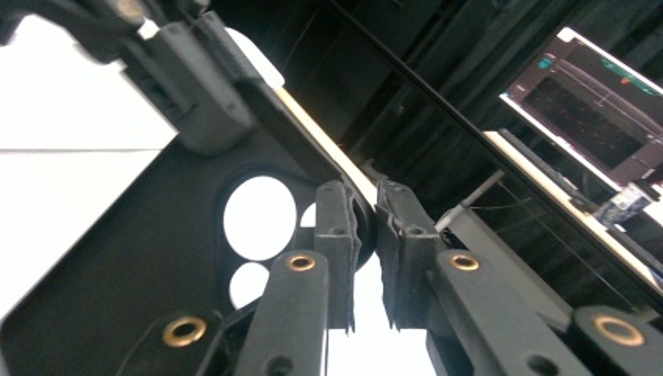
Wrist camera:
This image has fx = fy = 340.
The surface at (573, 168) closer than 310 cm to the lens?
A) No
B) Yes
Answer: B
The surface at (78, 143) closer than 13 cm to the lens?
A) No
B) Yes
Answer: A
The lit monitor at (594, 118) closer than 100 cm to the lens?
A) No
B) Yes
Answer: A
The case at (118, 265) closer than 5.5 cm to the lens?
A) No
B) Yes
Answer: A
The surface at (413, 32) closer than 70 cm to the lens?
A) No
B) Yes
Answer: A
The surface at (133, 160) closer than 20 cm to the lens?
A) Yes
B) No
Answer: B
